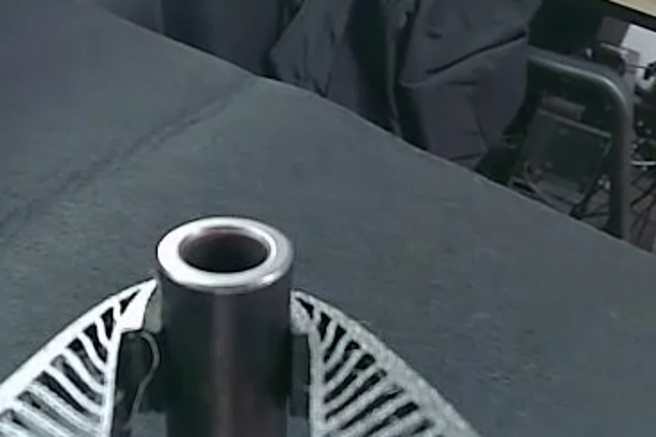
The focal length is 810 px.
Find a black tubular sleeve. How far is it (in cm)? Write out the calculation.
Position in the image: (223, 373)
Edges: (160, 350), (291, 350)
Size in the image = 291 − 160 = 131 px
Physical size ≈ 2.0 cm
Distance from the camera = focal length × physical size / size in the image = 810 × 2.0 / 131 = 12.4 cm
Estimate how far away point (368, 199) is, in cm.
43.3
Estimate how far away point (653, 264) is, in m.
0.424
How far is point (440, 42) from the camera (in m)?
0.870
